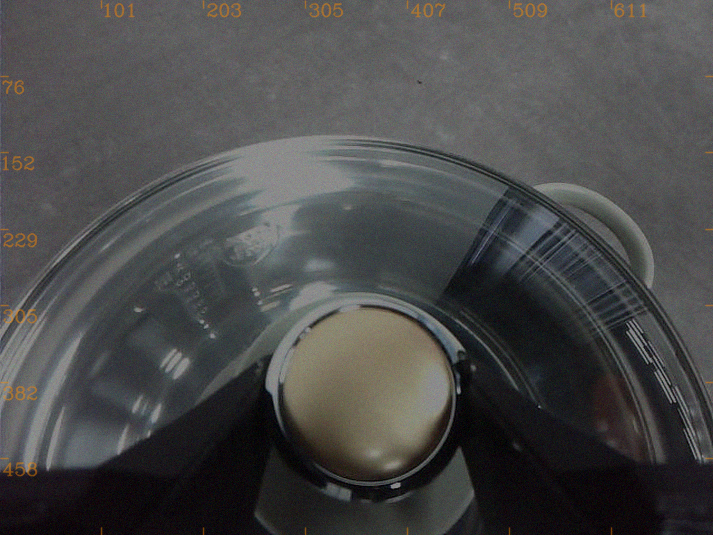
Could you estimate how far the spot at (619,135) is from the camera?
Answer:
0.43m
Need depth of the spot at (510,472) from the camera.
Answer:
0.10m
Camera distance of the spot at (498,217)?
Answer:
0.20m
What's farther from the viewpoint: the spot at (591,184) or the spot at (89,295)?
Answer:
the spot at (591,184)
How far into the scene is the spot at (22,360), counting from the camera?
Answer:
0.17m
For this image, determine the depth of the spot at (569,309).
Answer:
0.20m
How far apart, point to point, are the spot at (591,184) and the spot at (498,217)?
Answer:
0.24m
